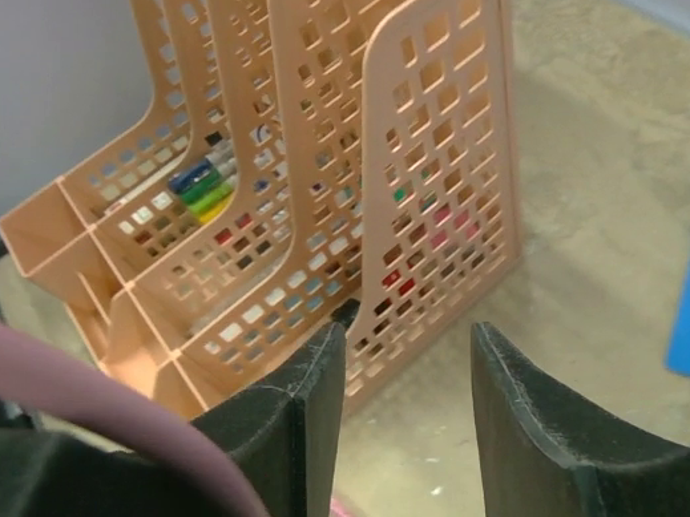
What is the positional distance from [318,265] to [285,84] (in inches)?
6.25

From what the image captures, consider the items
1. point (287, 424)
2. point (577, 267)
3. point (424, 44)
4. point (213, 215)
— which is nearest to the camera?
point (287, 424)

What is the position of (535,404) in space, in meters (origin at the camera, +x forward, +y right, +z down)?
(0.086, 0.030, 0.023)

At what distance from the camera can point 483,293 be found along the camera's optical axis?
46.5 cm

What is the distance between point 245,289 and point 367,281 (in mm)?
198

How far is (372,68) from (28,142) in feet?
1.789

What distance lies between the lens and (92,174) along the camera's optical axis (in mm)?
562

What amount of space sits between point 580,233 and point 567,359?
11.5 cm

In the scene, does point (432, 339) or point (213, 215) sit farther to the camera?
point (213, 215)

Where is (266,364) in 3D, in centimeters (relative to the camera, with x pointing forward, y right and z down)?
(48.3, -6.3, 8.8)

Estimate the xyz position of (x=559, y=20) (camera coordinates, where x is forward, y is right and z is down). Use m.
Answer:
(0.613, 0.234, -0.261)

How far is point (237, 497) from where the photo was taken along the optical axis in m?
0.058

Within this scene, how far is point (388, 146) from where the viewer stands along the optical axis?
298 mm

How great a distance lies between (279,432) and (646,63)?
0.600m

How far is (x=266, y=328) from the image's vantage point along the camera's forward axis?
1.498 ft

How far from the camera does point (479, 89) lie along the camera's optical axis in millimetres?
307

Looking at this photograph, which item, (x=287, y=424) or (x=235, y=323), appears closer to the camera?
(x=287, y=424)

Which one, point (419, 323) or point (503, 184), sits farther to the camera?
point (419, 323)

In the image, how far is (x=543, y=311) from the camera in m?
0.442

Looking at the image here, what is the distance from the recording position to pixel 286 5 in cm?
30.5

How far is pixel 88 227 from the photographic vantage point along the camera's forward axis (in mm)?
506

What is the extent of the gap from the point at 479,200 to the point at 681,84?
295mm

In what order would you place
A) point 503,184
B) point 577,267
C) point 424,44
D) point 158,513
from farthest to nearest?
point 577,267, point 503,184, point 424,44, point 158,513
